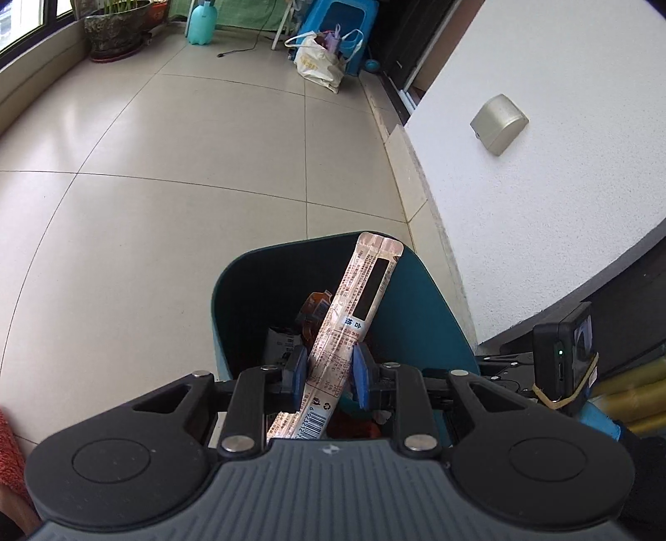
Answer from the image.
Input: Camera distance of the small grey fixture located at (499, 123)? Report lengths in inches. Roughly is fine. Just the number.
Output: 20
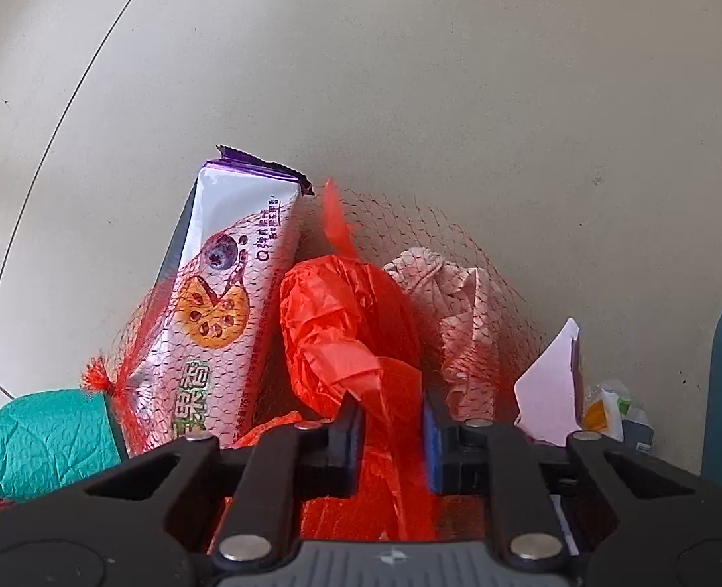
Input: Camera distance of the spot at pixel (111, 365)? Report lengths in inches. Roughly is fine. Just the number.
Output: 11
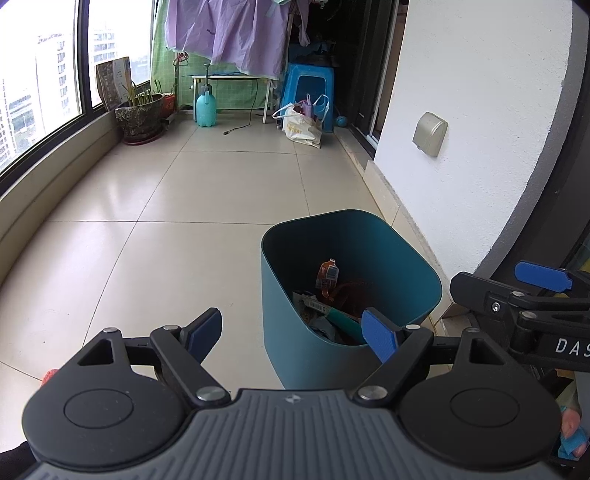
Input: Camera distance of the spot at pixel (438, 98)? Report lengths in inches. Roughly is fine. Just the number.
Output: 25
